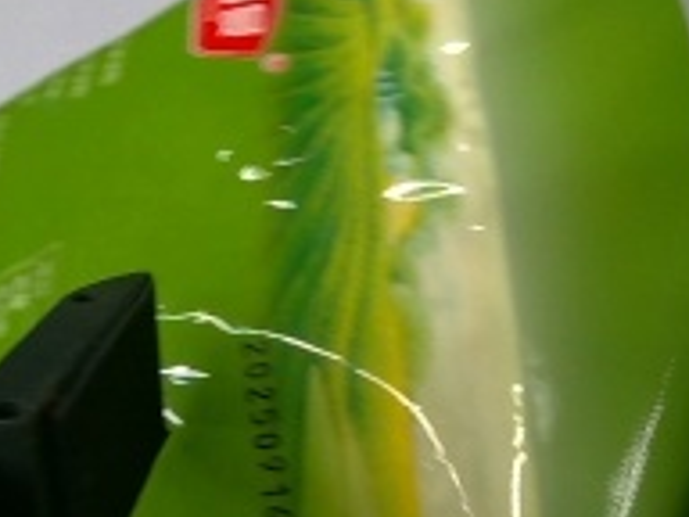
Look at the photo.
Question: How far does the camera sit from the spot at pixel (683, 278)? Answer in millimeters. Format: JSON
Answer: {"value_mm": 85}

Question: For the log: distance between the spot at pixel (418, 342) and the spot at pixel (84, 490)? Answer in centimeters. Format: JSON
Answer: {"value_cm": 3.9}

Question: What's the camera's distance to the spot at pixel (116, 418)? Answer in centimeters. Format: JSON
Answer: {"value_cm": 8.6}

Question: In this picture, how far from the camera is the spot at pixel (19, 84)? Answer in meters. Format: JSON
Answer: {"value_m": 0.246}

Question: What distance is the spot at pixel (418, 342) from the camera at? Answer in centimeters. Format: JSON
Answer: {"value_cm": 8.8}

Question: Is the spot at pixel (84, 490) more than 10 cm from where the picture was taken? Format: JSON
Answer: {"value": false}

